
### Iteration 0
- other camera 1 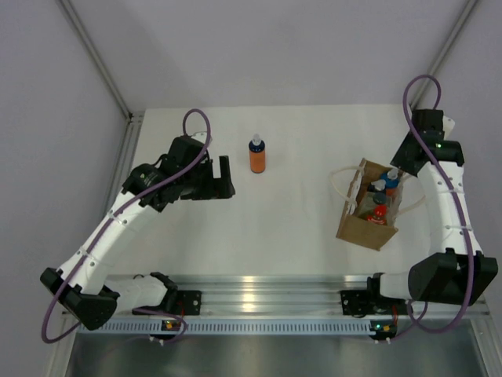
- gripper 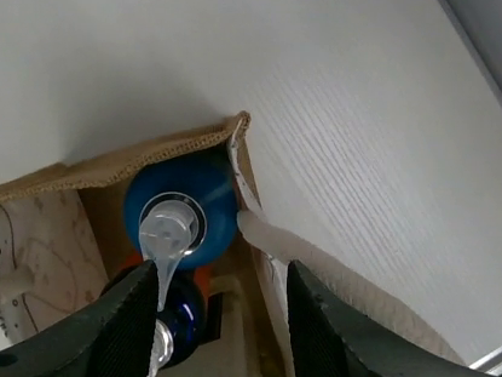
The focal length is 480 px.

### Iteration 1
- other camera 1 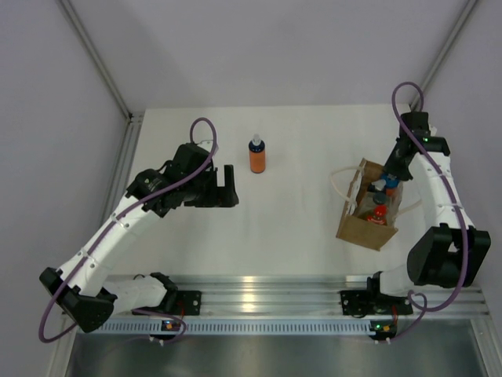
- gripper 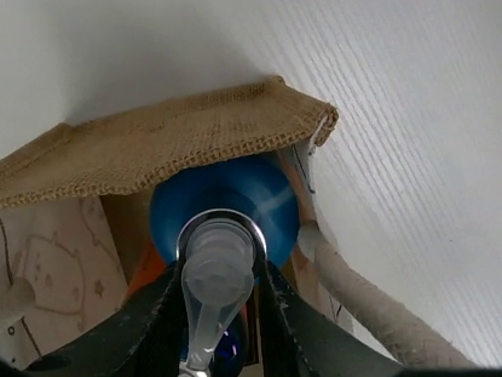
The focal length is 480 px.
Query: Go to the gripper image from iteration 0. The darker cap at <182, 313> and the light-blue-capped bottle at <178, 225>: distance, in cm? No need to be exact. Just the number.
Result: 6
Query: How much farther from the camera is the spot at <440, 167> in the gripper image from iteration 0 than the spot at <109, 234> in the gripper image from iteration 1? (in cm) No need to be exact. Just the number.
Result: 6
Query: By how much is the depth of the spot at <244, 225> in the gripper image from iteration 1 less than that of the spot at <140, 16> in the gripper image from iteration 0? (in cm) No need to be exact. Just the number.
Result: 19
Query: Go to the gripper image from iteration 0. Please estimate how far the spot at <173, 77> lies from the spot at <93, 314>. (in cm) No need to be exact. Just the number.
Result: 27
